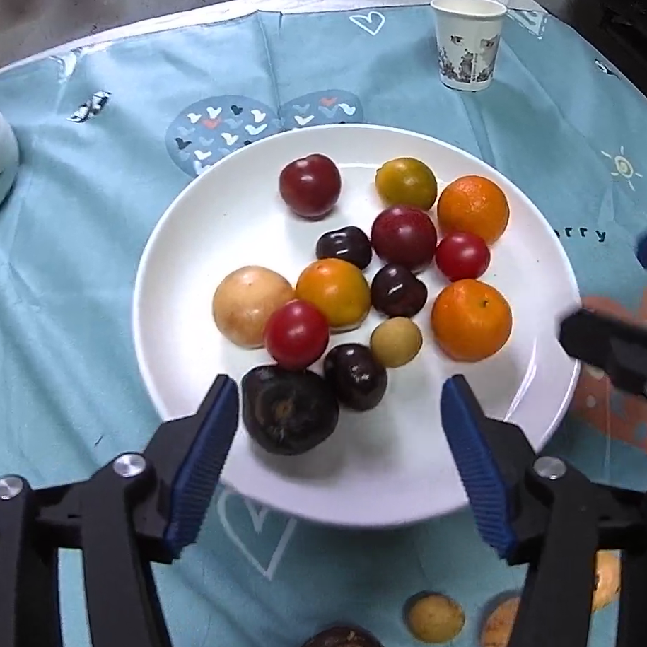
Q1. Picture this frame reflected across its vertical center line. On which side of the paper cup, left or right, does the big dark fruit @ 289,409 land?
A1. right

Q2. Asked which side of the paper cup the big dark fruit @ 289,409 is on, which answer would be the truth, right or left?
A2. left

